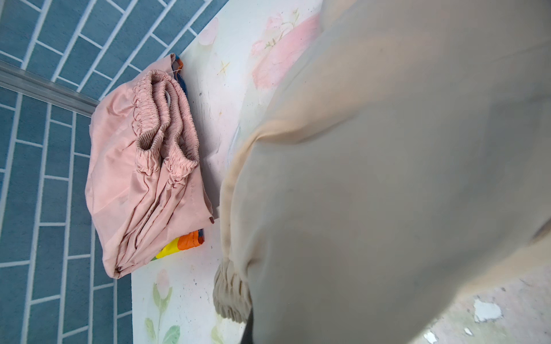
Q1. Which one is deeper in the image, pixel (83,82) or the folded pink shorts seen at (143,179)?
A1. Pixel (83,82).

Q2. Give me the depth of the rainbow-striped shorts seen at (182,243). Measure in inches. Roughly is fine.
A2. Approximately 12 in.

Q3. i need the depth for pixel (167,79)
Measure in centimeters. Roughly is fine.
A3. Approximately 30 cm.

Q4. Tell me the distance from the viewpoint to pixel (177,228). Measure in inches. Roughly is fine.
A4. Approximately 11 in.

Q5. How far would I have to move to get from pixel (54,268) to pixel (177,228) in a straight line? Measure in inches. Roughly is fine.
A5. Approximately 12 in.

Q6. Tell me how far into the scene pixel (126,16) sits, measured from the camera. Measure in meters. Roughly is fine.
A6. Approximately 0.32 m.

